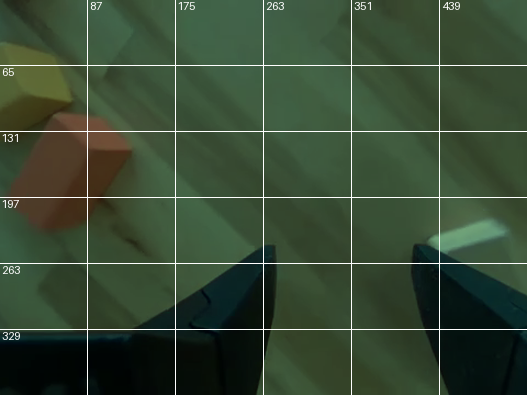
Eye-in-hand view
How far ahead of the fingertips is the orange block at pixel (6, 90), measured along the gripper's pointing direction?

Around 97 mm.

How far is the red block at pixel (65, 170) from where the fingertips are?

Around 160 mm.

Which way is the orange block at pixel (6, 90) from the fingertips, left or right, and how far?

Left: 173 mm.

